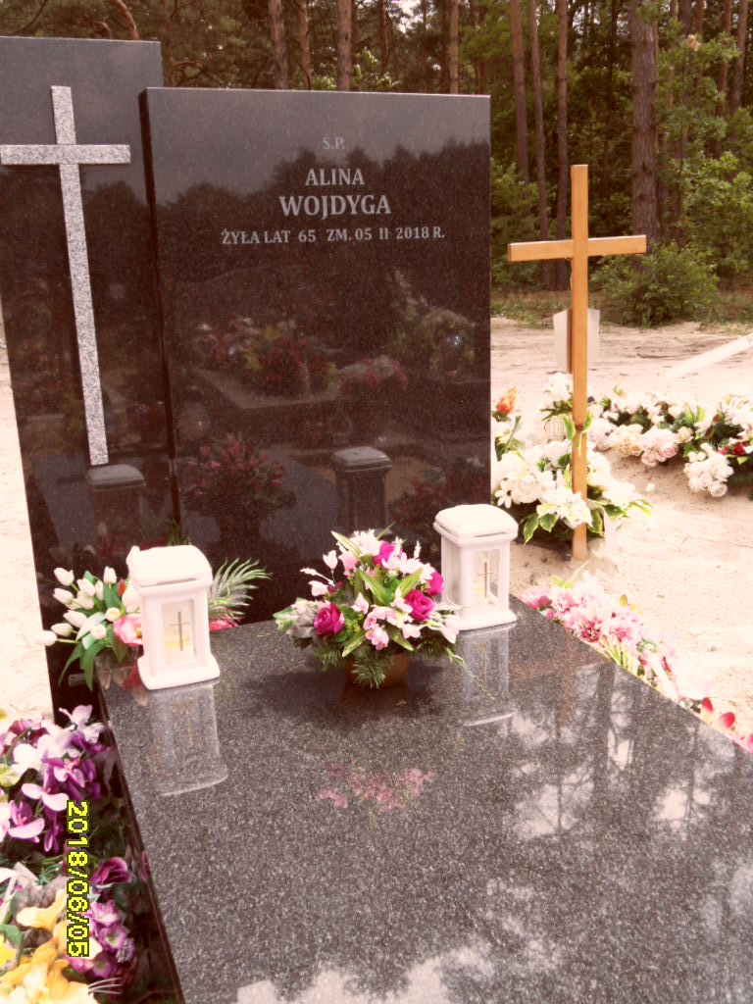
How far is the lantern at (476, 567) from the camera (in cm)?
218.2
